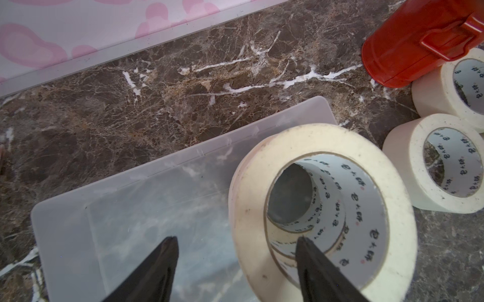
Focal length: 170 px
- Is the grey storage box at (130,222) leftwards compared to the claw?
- Yes
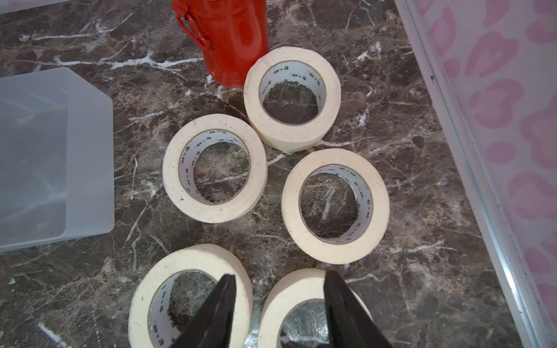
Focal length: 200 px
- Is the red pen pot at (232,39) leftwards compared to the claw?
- Yes
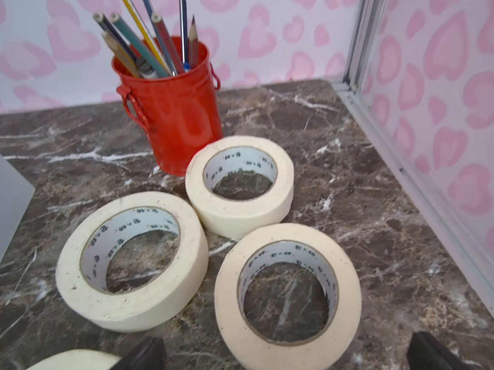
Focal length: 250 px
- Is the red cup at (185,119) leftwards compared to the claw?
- Yes
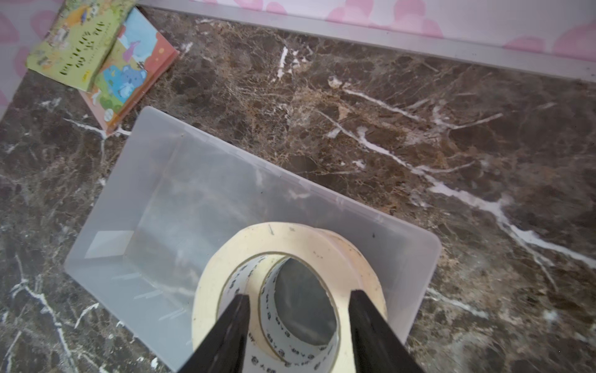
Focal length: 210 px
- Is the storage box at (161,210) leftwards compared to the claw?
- Yes
